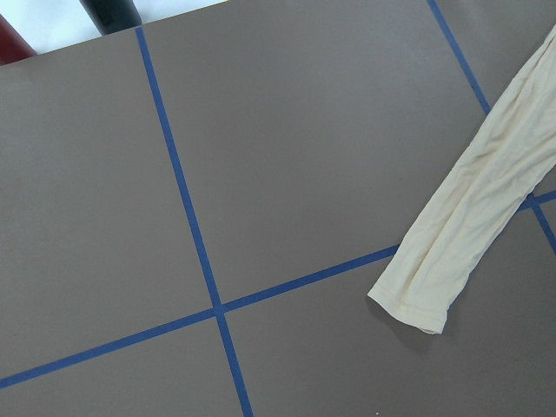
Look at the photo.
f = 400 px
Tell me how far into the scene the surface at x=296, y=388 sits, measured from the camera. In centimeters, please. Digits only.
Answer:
44.1
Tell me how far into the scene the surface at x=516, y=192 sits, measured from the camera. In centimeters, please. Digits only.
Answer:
48.7
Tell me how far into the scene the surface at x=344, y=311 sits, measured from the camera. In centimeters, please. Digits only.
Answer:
46.1
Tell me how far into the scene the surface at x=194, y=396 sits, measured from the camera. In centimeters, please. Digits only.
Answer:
43.9
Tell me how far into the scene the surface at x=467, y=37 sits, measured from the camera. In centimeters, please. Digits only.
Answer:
54.8
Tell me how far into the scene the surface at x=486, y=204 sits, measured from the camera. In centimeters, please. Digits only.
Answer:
48.0
